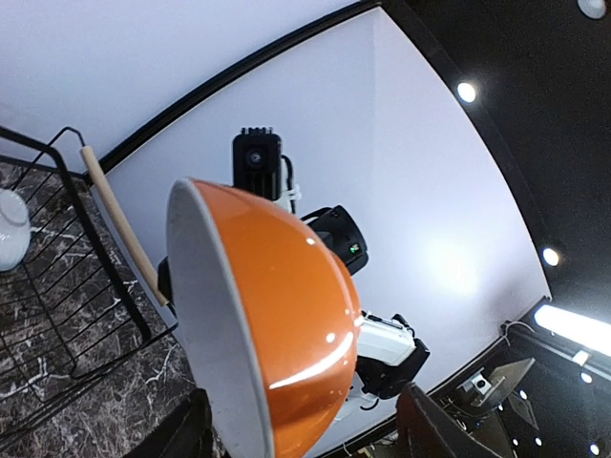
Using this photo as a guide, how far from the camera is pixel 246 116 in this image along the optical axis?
79.0cm

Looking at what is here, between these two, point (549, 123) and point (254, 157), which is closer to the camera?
point (254, 157)

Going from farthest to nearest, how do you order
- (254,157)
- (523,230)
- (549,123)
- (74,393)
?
(549,123) > (523,230) > (74,393) > (254,157)

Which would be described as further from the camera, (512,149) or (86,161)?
(512,149)

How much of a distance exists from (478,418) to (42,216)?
1.020 metres

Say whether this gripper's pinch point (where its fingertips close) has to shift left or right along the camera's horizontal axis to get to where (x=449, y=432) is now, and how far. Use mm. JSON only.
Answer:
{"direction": "right", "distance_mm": 33}

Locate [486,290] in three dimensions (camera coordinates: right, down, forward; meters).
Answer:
(0.514, 0.164, 0.780)

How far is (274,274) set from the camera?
0.313ft

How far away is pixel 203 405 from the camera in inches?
3.40

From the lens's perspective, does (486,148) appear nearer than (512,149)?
Yes

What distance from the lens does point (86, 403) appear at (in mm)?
348

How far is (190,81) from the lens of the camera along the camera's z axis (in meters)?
0.717

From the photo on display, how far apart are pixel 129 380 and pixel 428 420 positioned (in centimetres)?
55.4

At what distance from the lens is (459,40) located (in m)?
1.983

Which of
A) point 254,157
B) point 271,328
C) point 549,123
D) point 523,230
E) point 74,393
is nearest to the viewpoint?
point 271,328

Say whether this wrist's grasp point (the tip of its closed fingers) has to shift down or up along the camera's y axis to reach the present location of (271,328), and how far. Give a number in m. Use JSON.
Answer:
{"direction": "up", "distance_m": 0.028}

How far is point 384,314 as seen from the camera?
78.6 cm

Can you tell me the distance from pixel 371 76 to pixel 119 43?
2.006 feet

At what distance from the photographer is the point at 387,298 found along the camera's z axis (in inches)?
30.91

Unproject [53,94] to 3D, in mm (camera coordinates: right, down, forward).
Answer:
(-431, -239, 434)

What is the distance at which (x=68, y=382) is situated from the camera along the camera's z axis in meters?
0.342

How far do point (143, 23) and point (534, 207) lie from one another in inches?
108.30

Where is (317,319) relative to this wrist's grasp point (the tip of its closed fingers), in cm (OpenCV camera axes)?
(0.4, -2.7, 0.5)

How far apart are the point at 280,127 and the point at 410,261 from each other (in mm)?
466

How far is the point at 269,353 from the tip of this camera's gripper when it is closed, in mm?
27

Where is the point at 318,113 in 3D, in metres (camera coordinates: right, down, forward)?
(0.053, -0.294, 0.788)

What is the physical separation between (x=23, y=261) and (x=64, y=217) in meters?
0.191
